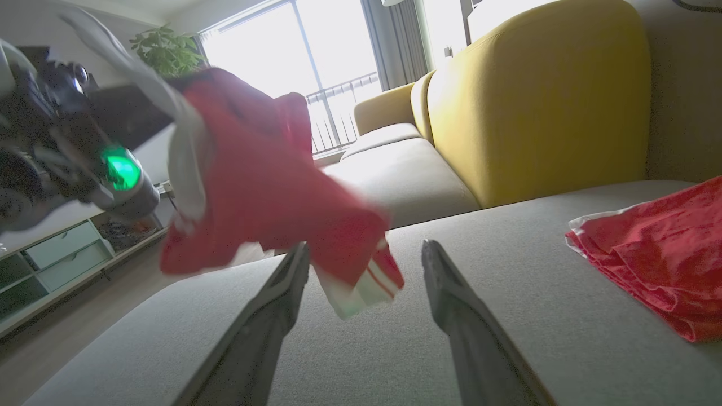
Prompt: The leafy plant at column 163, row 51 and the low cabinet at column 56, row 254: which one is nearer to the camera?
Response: the low cabinet

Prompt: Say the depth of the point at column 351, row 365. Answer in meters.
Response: 0.263m

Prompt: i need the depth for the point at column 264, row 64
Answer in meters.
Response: 3.783m

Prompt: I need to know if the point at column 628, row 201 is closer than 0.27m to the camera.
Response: no

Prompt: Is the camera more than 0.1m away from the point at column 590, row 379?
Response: yes

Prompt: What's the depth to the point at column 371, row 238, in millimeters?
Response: 154mm

